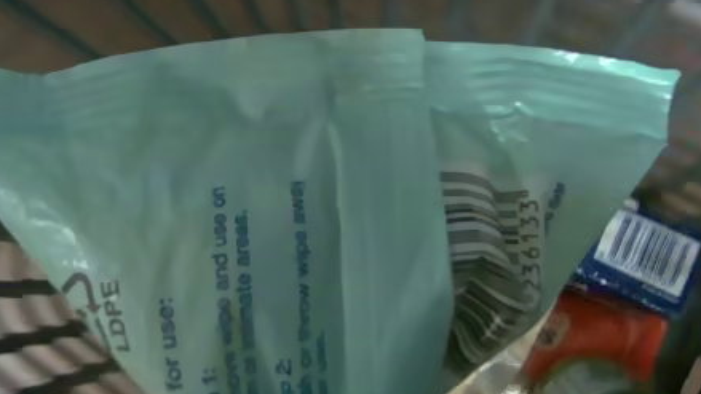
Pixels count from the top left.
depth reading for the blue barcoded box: 11 inches
